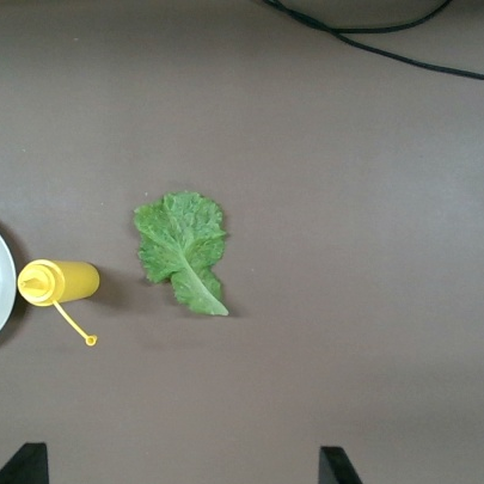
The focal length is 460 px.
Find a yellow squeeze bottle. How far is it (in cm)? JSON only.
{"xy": [49, 281], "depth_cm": 41.6}
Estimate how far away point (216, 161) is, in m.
0.595
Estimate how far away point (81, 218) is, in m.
0.603
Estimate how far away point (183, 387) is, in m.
0.614
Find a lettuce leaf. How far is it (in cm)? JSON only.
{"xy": [179, 227], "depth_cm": 58.2}
